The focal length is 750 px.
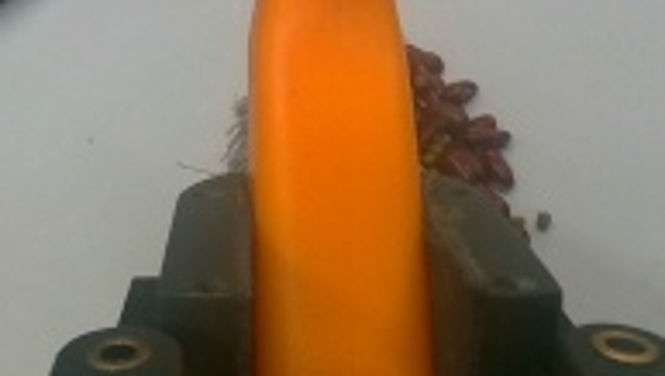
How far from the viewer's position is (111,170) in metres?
0.266

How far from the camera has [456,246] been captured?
8.6 cm

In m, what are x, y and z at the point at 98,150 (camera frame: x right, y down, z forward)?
(-0.087, -0.014, 0.275)

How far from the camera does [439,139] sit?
24.1cm

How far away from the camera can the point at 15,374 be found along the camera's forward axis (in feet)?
0.714

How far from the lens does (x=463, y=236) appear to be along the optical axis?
88mm

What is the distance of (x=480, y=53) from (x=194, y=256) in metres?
0.206

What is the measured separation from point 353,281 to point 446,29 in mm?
212

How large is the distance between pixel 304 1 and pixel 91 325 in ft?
0.547

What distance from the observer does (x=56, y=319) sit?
228 mm

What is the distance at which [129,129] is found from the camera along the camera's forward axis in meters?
0.279

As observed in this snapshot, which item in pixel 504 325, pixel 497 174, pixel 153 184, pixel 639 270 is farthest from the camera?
pixel 153 184

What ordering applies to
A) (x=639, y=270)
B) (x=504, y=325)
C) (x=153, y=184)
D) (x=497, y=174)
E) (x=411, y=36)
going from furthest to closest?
(x=411, y=36) → (x=153, y=184) → (x=497, y=174) → (x=639, y=270) → (x=504, y=325)

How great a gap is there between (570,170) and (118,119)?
16.3 centimetres

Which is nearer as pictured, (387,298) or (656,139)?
(387,298)

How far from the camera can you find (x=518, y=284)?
0.077 m

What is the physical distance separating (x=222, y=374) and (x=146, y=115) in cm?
22.1

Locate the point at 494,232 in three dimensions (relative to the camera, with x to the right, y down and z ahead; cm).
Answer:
(1.9, 0.5, 8.9)

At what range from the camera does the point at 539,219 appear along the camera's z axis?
0.219m

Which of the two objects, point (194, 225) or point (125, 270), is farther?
point (125, 270)

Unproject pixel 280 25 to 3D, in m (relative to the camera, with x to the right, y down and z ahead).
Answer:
(-0.006, -0.018, 0.087)

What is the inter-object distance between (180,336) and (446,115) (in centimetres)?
18.7
